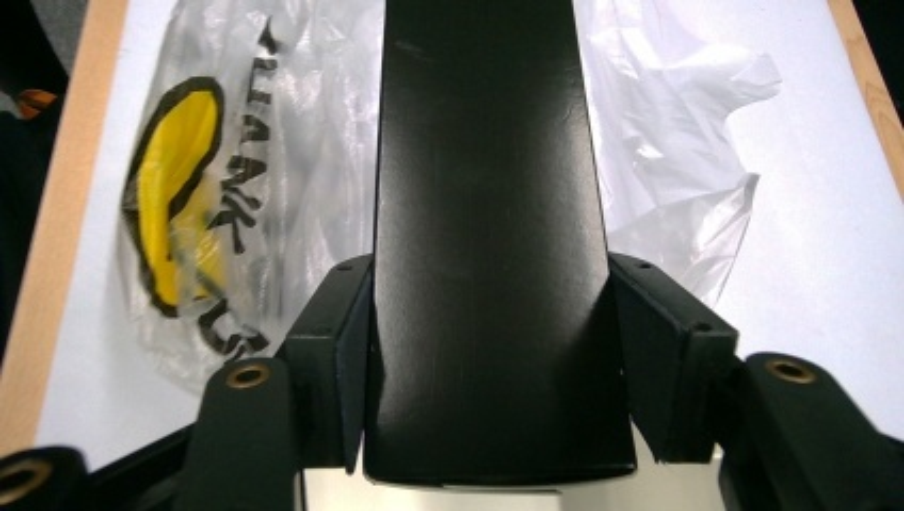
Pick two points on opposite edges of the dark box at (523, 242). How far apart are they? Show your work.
True size ≈ 4.6 cm
Endpoints: (376, 242), (604, 242)
Apparent size = 604 - 376 = 228 px
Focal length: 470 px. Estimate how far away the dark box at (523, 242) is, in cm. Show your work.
Depth = focal length × true size / apparent size = 470 × 4.6 / 228 = 9.5 cm
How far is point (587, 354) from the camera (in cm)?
8.4
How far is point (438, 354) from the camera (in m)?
0.084
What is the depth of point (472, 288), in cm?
8.9
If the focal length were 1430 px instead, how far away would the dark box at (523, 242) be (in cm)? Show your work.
Depth = focal length × true size / apparent size = 1430 × 4.6 / 228 = 28.9 cm
